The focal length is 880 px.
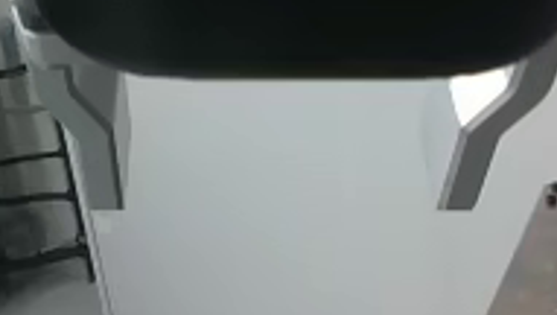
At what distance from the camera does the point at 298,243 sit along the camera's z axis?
1.647 metres

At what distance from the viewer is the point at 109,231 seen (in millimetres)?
1843

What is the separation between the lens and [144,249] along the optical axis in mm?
1819

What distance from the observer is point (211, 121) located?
1621mm

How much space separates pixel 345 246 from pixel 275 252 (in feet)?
0.478

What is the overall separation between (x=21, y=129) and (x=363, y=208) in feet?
3.026

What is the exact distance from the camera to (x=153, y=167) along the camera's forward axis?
1723 millimetres

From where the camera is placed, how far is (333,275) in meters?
1.642

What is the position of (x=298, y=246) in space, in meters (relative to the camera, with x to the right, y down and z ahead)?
(0.037, 0.165, 1.649)

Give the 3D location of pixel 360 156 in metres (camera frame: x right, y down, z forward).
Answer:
(0.138, -0.003, 1.520)

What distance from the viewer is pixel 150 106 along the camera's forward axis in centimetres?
166.6

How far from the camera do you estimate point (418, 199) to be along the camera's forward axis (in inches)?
59.33

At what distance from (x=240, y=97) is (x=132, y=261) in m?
0.484

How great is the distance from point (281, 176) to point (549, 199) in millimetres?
767

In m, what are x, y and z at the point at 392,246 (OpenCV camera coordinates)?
(0.197, 0.155, 1.565)

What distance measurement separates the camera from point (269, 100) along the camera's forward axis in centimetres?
155.2

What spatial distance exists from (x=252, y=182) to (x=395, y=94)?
0.334 meters
